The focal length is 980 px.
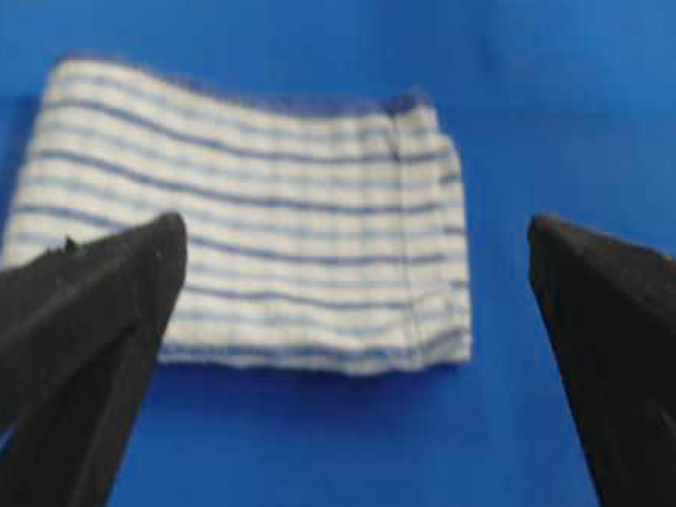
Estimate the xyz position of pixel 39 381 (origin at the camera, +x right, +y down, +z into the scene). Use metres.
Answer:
(-0.033, 0.014, 0.109)

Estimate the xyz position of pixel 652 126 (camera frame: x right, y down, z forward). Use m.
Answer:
(0.152, -0.061, 0.468)

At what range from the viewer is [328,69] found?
1.543ft

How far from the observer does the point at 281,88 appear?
0.460 meters

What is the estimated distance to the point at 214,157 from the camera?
420 millimetres

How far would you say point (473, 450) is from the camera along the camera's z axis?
36.0 centimetres

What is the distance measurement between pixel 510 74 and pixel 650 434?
14.54 inches

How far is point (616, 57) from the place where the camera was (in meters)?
0.494

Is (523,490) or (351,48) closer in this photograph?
(523,490)

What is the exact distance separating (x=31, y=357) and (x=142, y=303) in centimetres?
3.8

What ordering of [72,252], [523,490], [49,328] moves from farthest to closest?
[523,490]
[72,252]
[49,328]

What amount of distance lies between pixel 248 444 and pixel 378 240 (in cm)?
10.3

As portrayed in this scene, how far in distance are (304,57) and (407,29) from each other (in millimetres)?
58

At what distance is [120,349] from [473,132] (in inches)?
13.15

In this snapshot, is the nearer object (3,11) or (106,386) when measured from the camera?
(106,386)

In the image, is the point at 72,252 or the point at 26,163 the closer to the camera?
the point at 72,252

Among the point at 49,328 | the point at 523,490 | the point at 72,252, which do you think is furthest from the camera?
the point at 523,490

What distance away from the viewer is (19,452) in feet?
0.432

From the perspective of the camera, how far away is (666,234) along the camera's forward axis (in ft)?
1.407

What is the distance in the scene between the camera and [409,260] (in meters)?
0.399

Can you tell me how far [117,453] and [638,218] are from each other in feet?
1.115

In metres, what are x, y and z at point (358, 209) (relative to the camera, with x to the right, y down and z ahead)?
(0.009, -0.019, 0.415)

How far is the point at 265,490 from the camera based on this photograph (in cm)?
34.4
